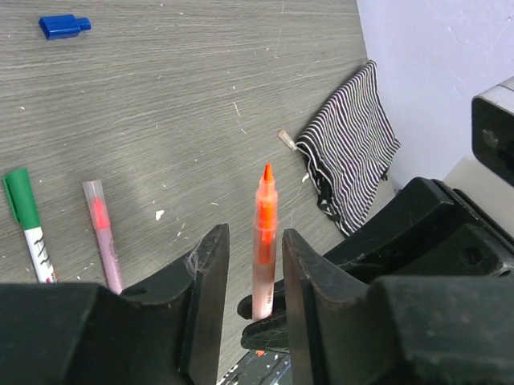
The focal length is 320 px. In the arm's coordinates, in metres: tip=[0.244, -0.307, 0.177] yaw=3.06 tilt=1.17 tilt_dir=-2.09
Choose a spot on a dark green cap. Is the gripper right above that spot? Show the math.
Dark green cap: at (17, 182)
Going straight down, the gripper lands at: (116, 226)
Error right in the picture ≈ -0.072 m
Error up in the picture ≈ 0.028 m
Picture right, in the arm's axes = (cos(yaw), sin(yaw)) = (cos(3.06), sin(3.06)) = (-0.997, 0.082)
Picture up, in the arm's axes = (-sin(yaw), cos(yaw)) = (-0.082, -0.997)
Move = error right × picture right + error up × picture up = -0.072 × (-0.997, 0.082) + 0.028 × (-0.082, -0.997) = (0.069, -0.034) m
New position = tip + move = (0.244, -0.307) + (0.069, -0.034) = (0.313, -0.341) m
Distance to move = √(0.069² + (-0.034)²) = 0.077 m
Lined up (within 0.02 m)? 0.077 ≥ 0.02, so no
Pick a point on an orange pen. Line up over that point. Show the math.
Orange pen: at (267, 212)
Going straight down, the gripper lands at: (116, 226)
Error right in the picture ≈ -0.018 m (measured in the arm's xy plane; from this camera angle, the point appears right of the landing spot)
Error up in the picture ≈ 0.007 m
Picture right, in the arm's axes = (cos(yaw), sin(yaw)) = (cos(3.06), sin(3.06)) = (-0.997, 0.082)
Picture up, in the arm's axes = (-sin(yaw), cos(yaw)) = (-0.082, -0.997)
Move = error right × picture right + error up × picture up = -0.018 × (-0.997, 0.082) + 0.007 × (-0.082, -0.997) = (0.017, -0.008) m
New position = tip + move = (0.244, -0.307) + (0.017, -0.008) = (0.261, -0.315) m
Distance to move = √(0.017² + (-0.008)²) = 0.019 m
Lined up to begin with (within 0.02 m)? 0.019 < 0.02, so yes
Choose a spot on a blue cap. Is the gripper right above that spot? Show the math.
Blue cap: at (63, 26)
Going straight down, the gripper lands at: (116, 226)
Error right in the picture ≈ -0.053 m
Error up in the picture ≈ 0.147 m
Picture right, in the arm's axes = (cos(yaw), sin(yaw)) = (cos(3.06), sin(3.06)) = (-0.997, 0.082)
Picture up, in the arm's axes = (-sin(yaw), cos(yaw)) = (-0.082, -0.997)
Move = error right × picture right + error up × picture up = -0.053 × (-0.997, 0.082) + 0.147 × (-0.082, -0.997) = (0.041, -0.151) m
New position = tip + move = (0.244, -0.307) + (0.041, -0.151) = (0.285, -0.458) m
Distance to move = √(0.041² + (-0.151)²) = 0.156 m
Lined up (within 0.02 m)? 0.156 ≥ 0.02, so no
